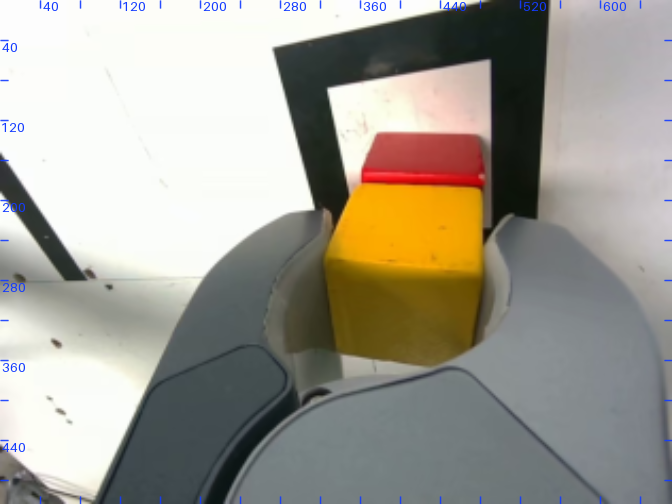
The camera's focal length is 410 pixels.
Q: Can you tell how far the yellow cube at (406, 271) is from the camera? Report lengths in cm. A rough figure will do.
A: 10 centimeters.
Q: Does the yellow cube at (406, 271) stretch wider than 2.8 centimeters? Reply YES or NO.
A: YES.
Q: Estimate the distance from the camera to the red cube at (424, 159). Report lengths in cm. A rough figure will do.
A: 14 centimeters.
